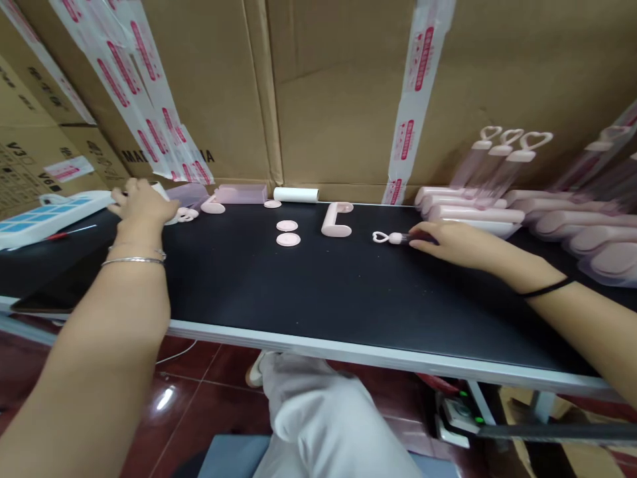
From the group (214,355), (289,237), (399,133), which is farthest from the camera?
(214,355)

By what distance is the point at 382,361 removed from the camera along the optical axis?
0.194 metres

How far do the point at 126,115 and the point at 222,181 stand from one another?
0.231 meters

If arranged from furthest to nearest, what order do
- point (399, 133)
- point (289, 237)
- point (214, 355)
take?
point (214, 355), point (399, 133), point (289, 237)

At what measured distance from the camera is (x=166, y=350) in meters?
0.909

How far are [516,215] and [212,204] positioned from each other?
1.724 feet

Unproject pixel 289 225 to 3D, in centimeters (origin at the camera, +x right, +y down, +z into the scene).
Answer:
(-5.4, -3.3, 37.8)

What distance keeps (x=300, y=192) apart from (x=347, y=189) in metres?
0.109

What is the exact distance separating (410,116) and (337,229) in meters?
0.285

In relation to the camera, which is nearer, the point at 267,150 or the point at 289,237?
the point at 289,237

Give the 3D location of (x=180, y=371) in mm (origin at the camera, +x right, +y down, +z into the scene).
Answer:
(-547, 686, 786)

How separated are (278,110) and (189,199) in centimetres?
31.0

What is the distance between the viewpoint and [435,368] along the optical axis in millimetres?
191

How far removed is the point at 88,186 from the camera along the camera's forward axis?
0.470 metres

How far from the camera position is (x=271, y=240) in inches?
13.62

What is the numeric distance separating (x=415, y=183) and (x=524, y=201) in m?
0.185

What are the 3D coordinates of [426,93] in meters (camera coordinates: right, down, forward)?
(0.167, -0.303, 0.347)

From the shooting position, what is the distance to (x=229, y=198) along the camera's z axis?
0.474 m

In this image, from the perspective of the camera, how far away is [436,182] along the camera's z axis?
18.05 inches

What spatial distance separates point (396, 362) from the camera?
19.3cm

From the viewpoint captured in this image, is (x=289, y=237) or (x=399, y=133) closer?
(x=289, y=237)

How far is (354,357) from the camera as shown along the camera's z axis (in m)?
0.195
